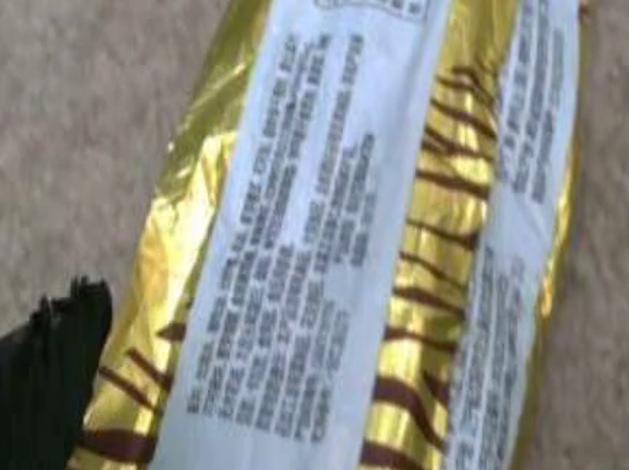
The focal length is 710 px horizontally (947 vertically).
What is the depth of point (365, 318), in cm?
10.9
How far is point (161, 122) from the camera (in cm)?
15.7
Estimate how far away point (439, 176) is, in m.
0.118
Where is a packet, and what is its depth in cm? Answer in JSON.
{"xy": [268, 419], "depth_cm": 10.3}
